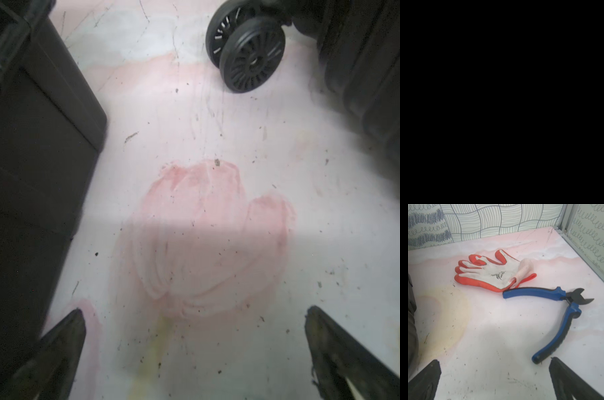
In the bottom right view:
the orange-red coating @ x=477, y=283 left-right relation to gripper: left
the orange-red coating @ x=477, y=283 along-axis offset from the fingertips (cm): 17
